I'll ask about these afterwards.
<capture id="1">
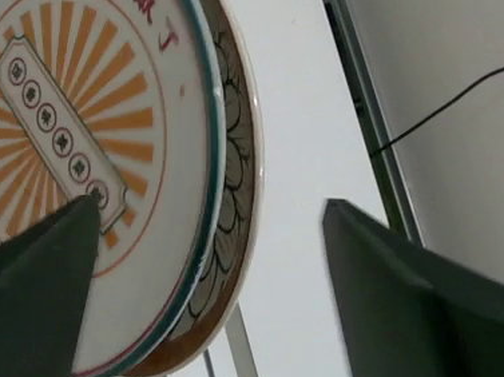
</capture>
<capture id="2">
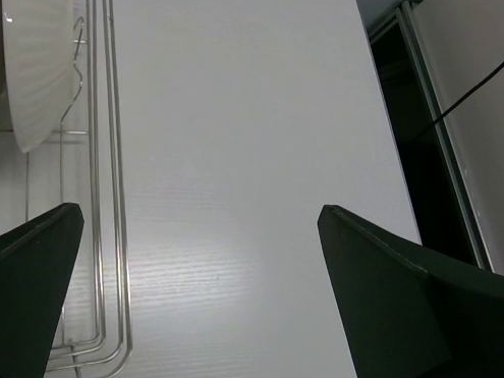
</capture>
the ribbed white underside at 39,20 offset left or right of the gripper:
left 10 cm
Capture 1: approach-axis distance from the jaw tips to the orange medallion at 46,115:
7 cm
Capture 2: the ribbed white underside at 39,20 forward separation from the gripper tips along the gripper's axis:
15 cm
